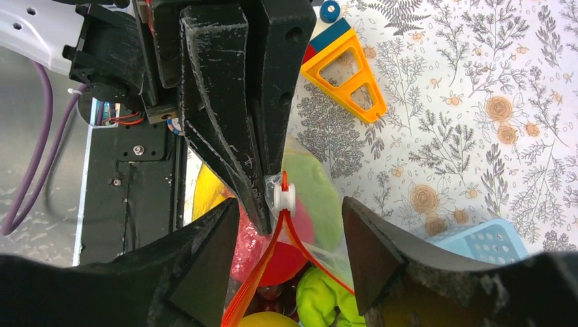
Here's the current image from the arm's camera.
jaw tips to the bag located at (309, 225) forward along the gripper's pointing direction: 0.03 m
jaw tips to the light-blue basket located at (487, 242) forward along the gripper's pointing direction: 0.08 m
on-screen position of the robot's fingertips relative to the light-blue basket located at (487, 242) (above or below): above
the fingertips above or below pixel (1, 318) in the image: above
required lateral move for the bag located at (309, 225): right
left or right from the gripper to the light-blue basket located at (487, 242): right
